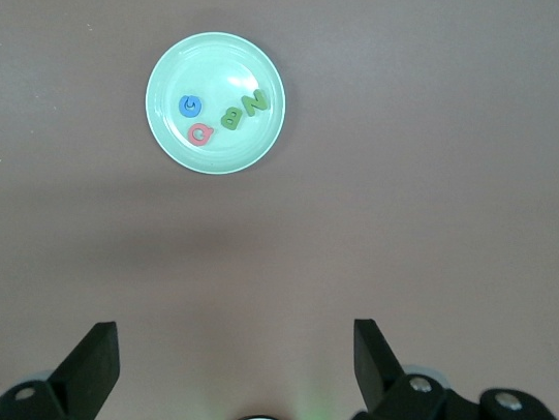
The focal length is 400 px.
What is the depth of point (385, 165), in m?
0.605
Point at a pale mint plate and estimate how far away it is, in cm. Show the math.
Position in the image: (215, 96)
Edge pixels: (215, 32), (215, 173)
Apparent span = 173 - 32 = 141 px
Real span ≈ 19.8 cm
Depth = focal length · real span / apparent span = 400 · 19.8 / 141 = 56.2 cm
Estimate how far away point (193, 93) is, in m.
0.585
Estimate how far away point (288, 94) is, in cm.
58.8
